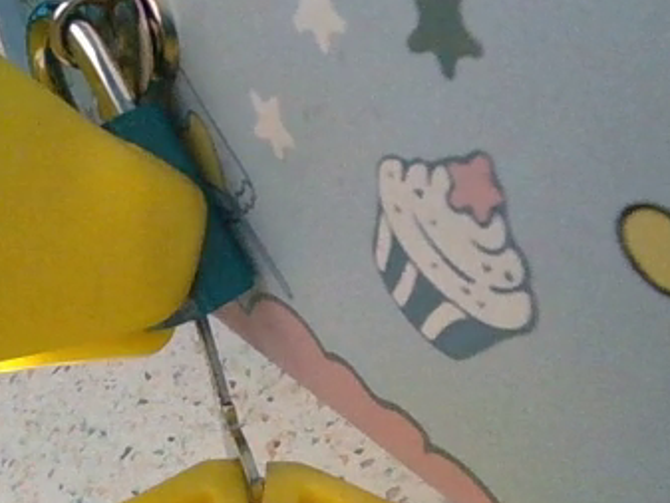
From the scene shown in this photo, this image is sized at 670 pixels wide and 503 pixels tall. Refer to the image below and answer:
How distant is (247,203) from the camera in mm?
88

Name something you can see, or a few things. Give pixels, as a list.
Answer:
- key (221, 376)

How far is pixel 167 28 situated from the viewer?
8.6 centimetres

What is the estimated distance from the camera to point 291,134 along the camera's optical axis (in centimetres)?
7.3

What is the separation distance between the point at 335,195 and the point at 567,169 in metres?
0.027

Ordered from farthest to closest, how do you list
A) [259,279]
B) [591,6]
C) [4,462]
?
[4,462] > [259,279] > [591,6]

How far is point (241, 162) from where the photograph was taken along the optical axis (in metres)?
0.084

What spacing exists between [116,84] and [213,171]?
0.051 feet

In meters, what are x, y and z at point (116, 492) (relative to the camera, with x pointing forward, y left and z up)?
(0.198, 0.057, -0.062)

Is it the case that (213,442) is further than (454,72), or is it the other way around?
(213,442)

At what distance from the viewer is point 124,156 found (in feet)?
0.256

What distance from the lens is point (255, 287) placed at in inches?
3.80

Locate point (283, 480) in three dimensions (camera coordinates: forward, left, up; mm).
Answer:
(85, 6, -25)

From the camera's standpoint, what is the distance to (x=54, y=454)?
21.7cm

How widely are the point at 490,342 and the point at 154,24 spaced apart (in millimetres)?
52

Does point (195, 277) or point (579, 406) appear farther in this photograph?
point (195, 277)

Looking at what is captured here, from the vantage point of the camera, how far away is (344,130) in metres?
0.066

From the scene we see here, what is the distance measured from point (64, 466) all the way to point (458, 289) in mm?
181
